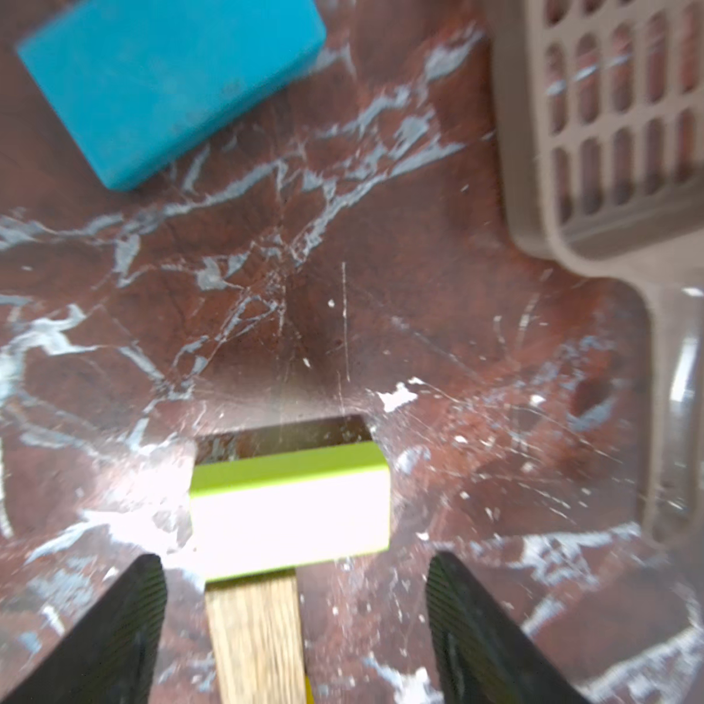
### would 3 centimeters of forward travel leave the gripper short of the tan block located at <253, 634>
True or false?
False

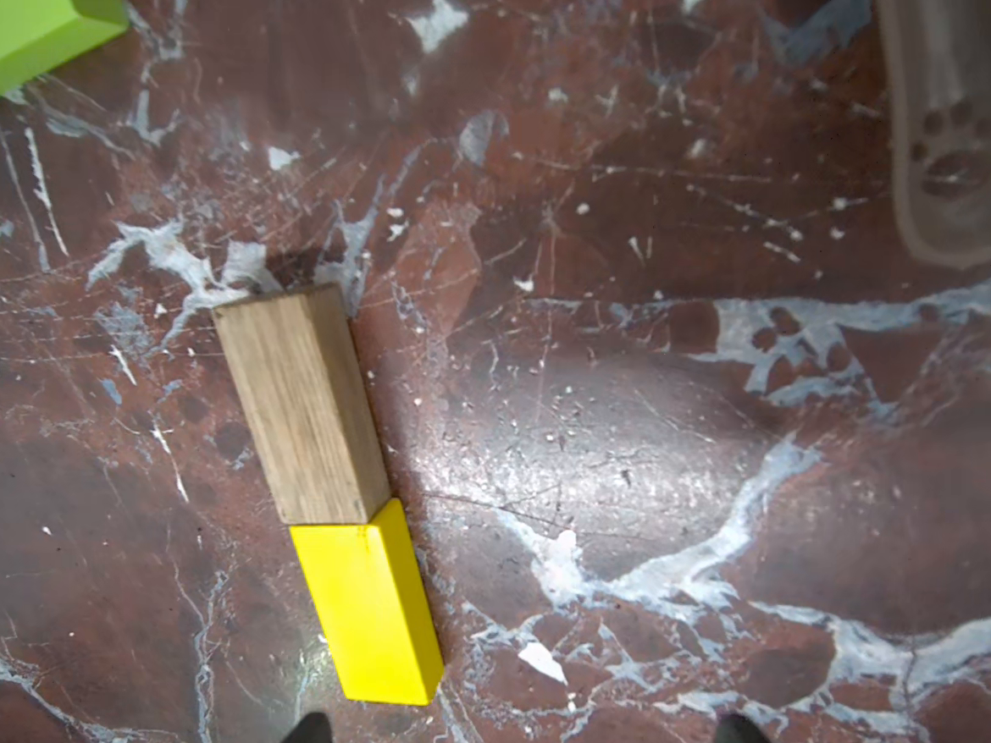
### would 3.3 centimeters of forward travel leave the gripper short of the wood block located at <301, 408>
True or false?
True

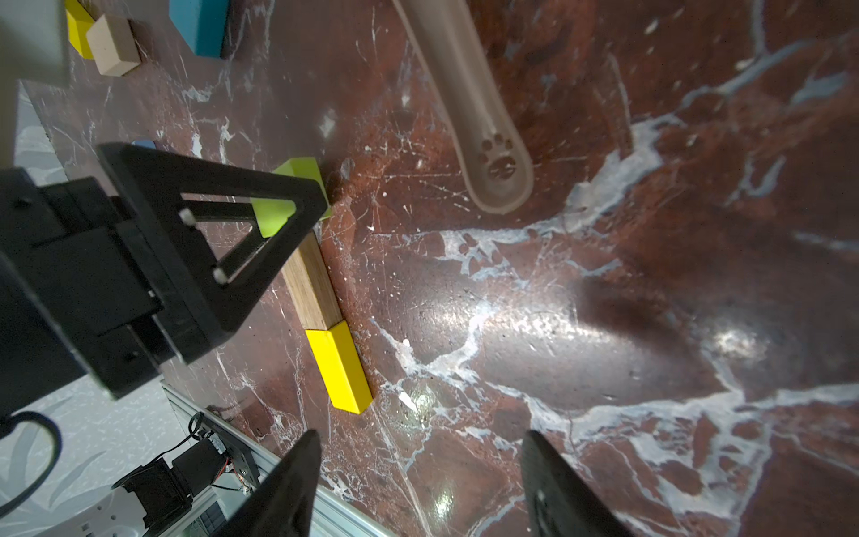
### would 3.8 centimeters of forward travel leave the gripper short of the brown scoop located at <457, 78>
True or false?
True

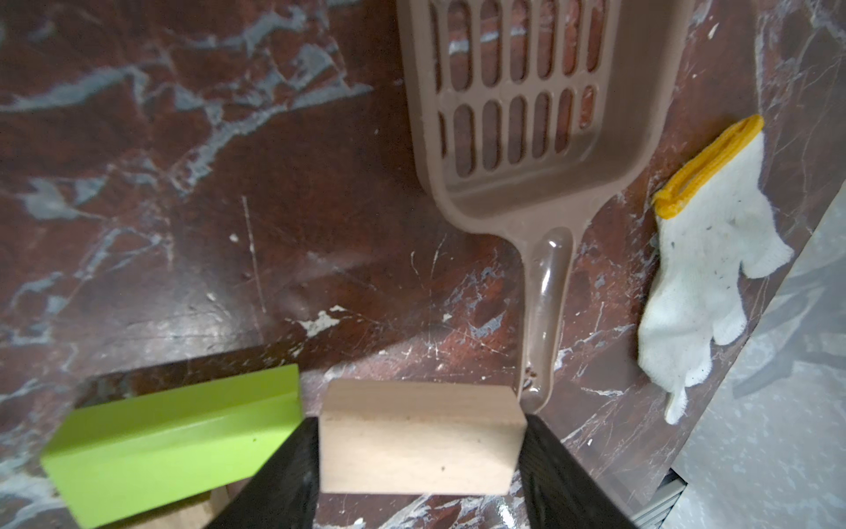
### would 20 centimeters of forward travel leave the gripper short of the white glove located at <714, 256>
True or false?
False

